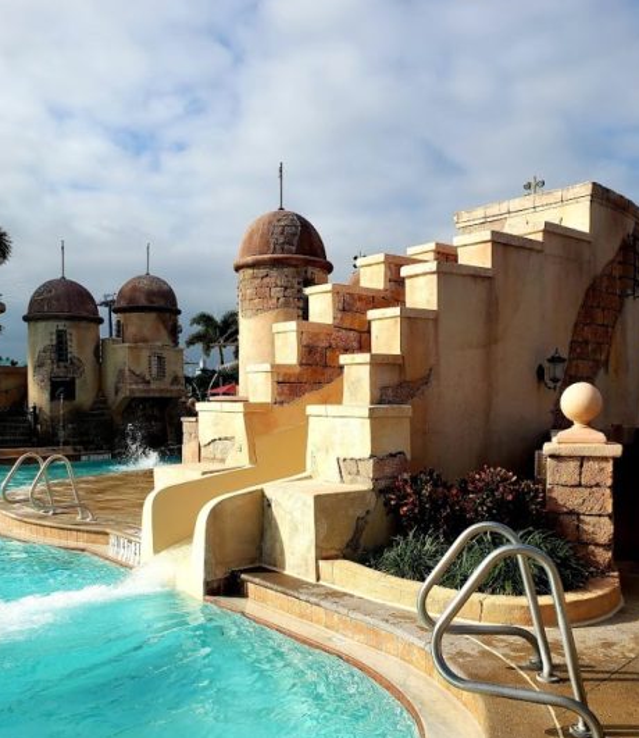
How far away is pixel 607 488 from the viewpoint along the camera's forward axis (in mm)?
5768

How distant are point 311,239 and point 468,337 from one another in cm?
506

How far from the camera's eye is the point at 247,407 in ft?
27.7

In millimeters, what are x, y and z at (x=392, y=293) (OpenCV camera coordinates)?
(975, -1002, 9301)

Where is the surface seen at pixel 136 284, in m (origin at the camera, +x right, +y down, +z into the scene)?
(-8.16, -3.78, 31.27)

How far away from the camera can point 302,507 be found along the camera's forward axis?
6270 mm

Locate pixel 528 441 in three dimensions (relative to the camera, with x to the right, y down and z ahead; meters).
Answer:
(2.47, 0.85, 8.16)

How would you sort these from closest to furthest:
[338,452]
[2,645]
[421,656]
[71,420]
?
1. [421,656]
2. [2,645]
3. [338,452]
4. [71,420]

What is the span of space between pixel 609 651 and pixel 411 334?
352cm

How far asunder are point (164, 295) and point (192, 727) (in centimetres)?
2842

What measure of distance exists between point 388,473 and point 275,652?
6.72 feet

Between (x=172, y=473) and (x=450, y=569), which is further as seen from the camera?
(x=172, y=473)

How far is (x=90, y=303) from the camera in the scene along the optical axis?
30721 mm

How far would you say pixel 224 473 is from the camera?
804cm

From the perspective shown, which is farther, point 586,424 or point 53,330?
point 53,330

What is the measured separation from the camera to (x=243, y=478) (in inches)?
323

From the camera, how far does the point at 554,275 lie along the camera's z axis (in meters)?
8.33

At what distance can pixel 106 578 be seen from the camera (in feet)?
25.7

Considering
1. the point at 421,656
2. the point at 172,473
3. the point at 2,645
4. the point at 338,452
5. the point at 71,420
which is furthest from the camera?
the point at 71,420

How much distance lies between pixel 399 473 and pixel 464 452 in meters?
1.22

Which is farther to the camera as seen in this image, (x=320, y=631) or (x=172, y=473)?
(x=172, y=473)

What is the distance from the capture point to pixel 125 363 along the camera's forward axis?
97.3 ft

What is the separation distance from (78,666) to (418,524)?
3.11 m
